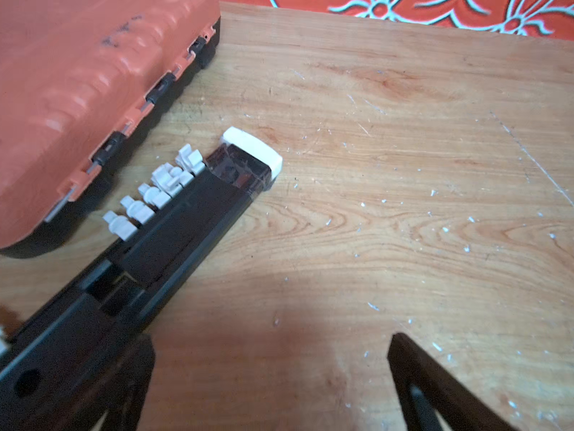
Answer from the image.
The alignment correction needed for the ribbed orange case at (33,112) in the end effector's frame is 11.8 centimetres left and 7.4 centimetres up.
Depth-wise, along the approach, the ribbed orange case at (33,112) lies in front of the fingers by 6.6 centimetres.
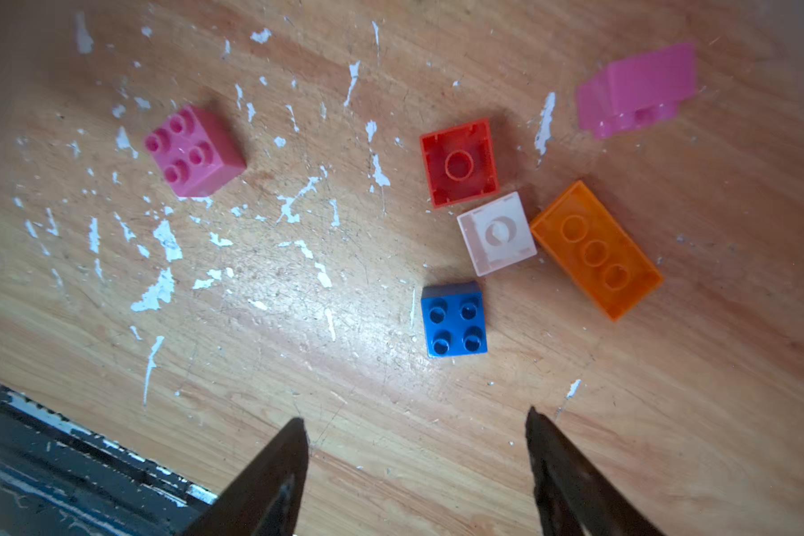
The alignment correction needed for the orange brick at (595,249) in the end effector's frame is 9.0 centimetres right and 2.5 centimetres up.
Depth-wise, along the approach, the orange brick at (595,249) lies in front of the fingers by 7.7 centimetres.
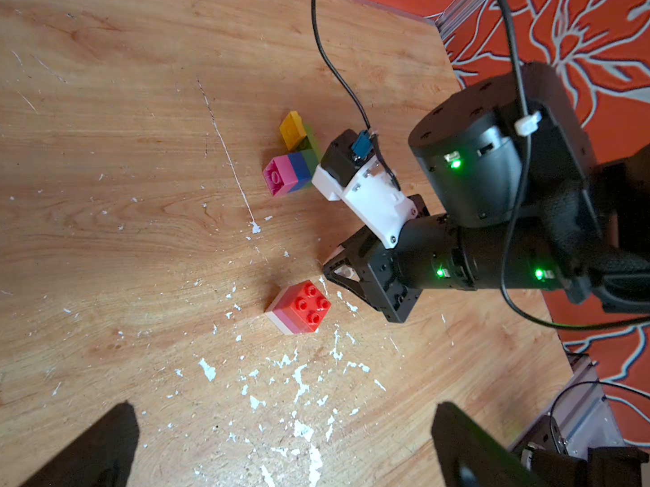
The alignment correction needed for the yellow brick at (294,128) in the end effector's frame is 1.4 centimetres right and 4.4 centimetres up.
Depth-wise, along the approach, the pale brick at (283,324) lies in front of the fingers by 16.8 centimetres.
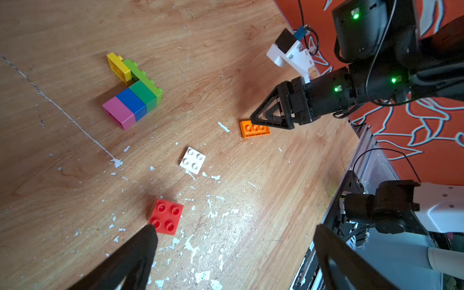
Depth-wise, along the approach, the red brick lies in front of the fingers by 6.6 centimetres.
